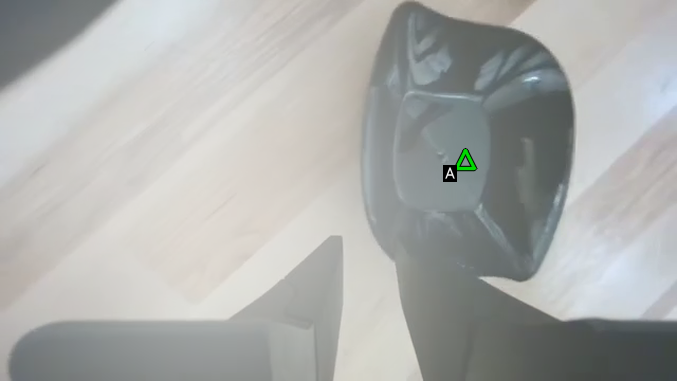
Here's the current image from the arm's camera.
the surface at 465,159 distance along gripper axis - 1.7 centimeters
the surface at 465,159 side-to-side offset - Right by 3.2 centimeters
